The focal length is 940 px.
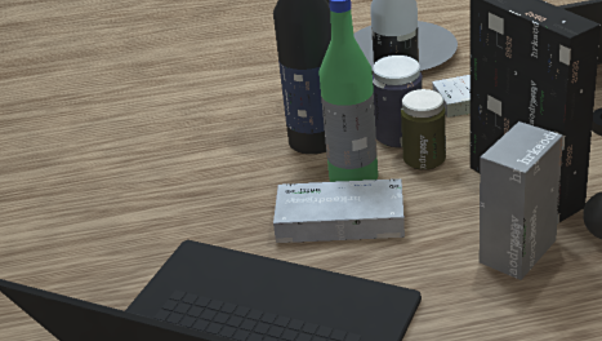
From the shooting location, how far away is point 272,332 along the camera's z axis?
1168 mm

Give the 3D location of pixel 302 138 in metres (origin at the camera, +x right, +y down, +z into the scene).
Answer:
(0.002, -0.050, 1.493)

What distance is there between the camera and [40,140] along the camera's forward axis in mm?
1620

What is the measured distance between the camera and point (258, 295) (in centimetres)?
122.8

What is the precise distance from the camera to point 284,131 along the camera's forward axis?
61.83 inches

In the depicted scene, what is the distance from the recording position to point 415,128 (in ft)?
4.572

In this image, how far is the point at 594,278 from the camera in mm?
1206

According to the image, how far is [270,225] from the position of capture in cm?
136.5

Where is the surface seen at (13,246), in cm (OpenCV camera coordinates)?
(-41.4, 10.8, 138.5)

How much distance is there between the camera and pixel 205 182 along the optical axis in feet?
4.819

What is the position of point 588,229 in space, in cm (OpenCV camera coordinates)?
(38.8, 8.0, 125.4)

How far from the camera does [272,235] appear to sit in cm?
134.5
